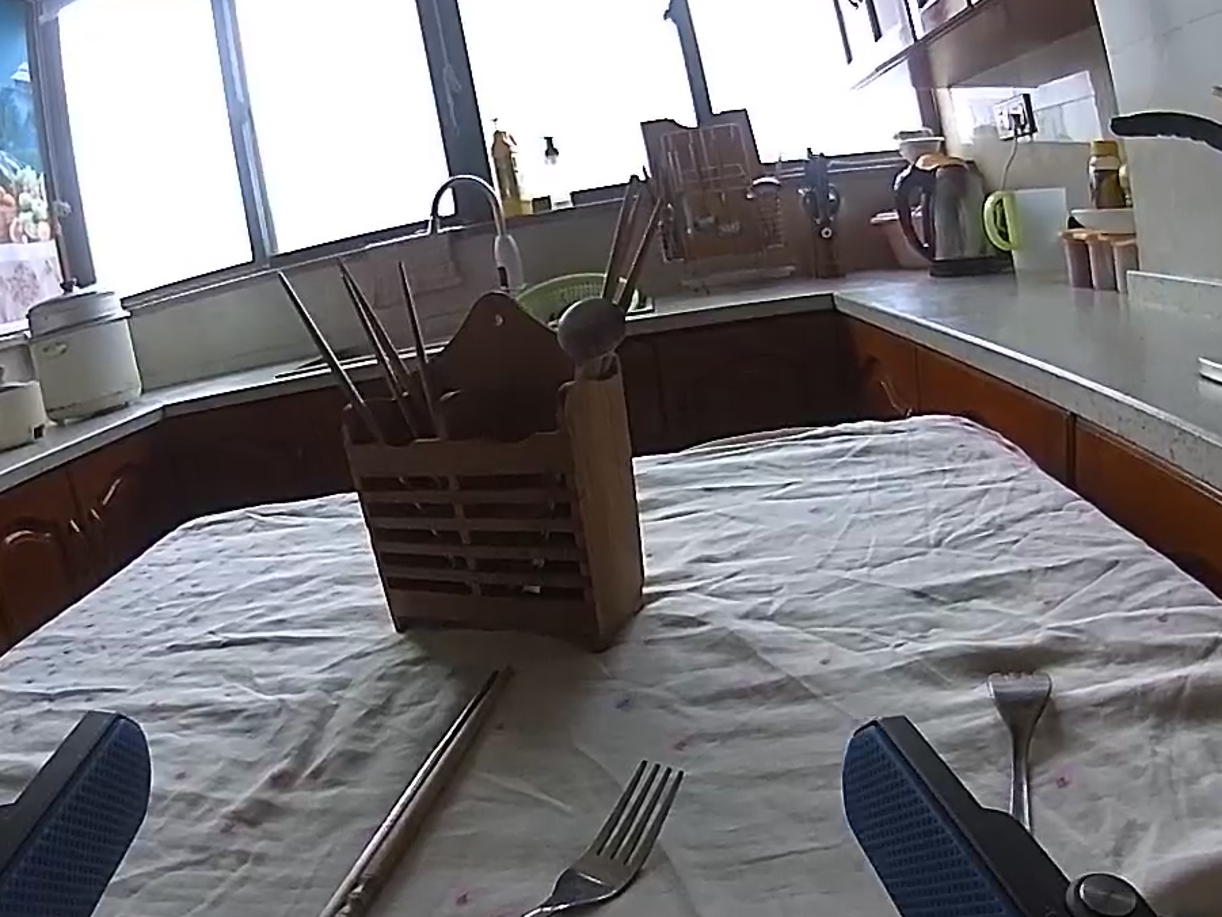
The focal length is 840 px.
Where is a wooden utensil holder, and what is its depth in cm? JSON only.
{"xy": [484, 532], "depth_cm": 44.6}
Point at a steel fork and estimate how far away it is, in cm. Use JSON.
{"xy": [620, 845], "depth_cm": 27.2}
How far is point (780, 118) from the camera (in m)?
2.030
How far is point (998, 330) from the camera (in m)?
0.791
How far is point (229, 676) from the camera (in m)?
0.465
